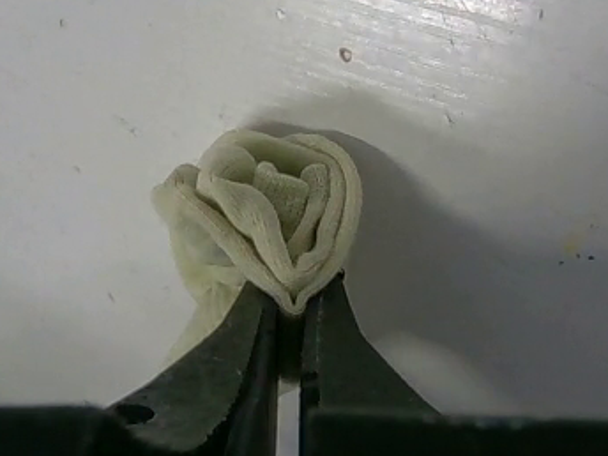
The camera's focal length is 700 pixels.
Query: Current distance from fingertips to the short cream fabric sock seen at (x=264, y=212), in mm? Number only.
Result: 24
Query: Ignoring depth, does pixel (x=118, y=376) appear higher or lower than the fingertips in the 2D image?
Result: lower
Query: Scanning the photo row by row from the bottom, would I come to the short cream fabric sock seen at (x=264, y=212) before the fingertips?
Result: no
